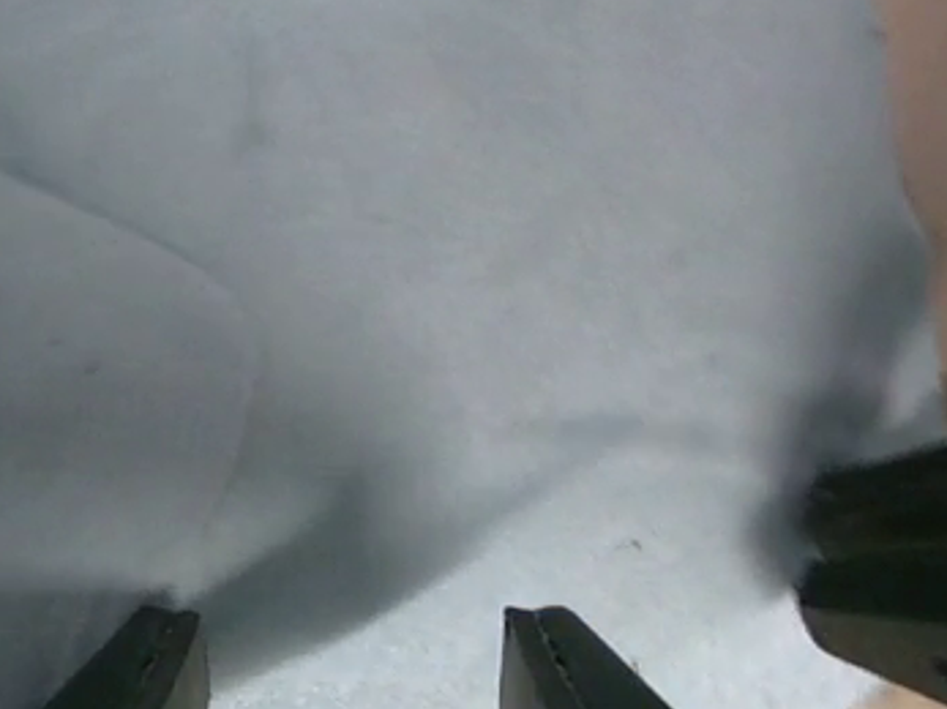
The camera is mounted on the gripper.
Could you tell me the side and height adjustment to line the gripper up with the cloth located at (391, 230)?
0.3 cm to the right, 3.5 cm up.
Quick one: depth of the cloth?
9.6 cm.
